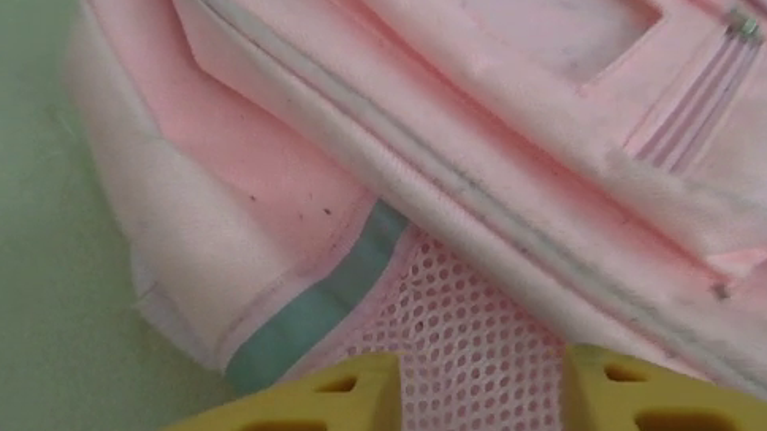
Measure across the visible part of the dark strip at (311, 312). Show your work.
Real span ≈ 4.5 cm
Endpoints: (237, 390), (403, 217)
Span in pixels = √((403 - 237)² + (390 - 217)²) = 240 px
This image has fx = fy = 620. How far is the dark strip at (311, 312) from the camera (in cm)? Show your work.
Depth = focal length × real span / span in pixels = 620 × 4.5 / 240 = 11.6 cm
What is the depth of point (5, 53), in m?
0.181
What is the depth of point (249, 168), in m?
0.129
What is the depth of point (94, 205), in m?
0.171
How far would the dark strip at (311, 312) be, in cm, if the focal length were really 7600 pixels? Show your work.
Depth = focal length × real span / span in pixels = 7600 × 4.5 / 240 = 142.5 cm
